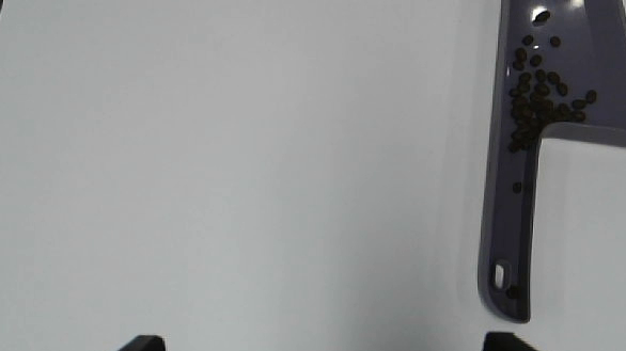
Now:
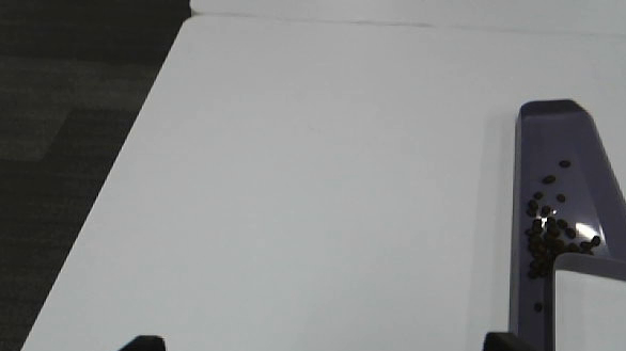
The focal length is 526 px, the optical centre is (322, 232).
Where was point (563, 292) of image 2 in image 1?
[547, 163]
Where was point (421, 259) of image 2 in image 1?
[387, 139]
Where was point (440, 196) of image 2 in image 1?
[410, 50]
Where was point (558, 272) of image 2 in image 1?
[543, 141]
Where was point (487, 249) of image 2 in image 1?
[464, 118]
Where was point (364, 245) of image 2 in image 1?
[321, 126]
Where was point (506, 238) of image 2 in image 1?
[487, 102]
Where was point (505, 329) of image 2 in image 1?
[480, 217]
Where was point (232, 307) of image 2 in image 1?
[175, 217]
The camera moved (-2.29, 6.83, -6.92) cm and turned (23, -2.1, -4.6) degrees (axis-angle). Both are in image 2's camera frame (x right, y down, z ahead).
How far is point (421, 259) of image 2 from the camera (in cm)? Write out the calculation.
Match in image 1: (387, 139)
Lens distortion: small
With the camera's turn undone = (387, 139) rotated by (-23, 2.1, 4.6) degrees = (407, 360)
Shift in y = 360 - 259 = 101 px
Pixels from centre = 360 - 232 = 128 px
Depth = (focal length * move down - pixels from centre * move ahead) / shift = (526 * 6.83 - 128 * (-6.92)) / 101 = (3592.58 - (-885.76)) / 101 = 4478.34 / 101 = 44.3 cm
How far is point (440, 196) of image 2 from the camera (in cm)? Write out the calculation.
Match in image 1: (410, 50)
Lens distortion: small
With the camera's turn undone = (410, 50) rotated by (-23, 2.1, 4.6) degrees = (431, 275)
Shift in y = 275 - 196 = 79 px
Pixels from centre = 275 - 232 = 43 px
Depth = (focal length * move down - pixels from centre * move ahead) / shift = (526 * 6.83 - 43 * (-6.92)) / 79 = (3592.58 - (-297.56)) / 79 = 3890.14 / 79 = 49.2 cm
